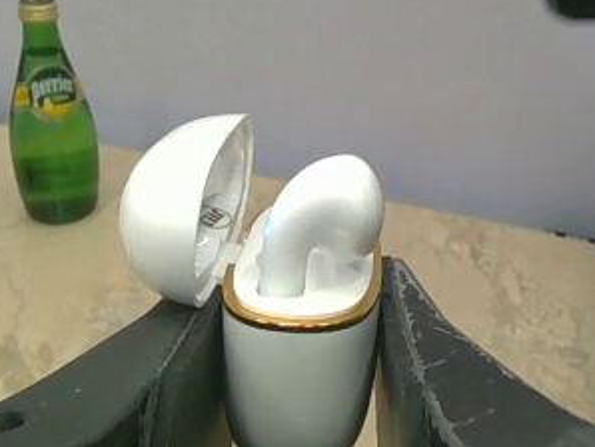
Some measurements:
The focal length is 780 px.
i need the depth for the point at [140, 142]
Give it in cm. Approximately 83.2 cm.
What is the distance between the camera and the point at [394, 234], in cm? Somewhere near 66.9 cm.
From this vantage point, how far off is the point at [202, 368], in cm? 10.1 cm from the camera.
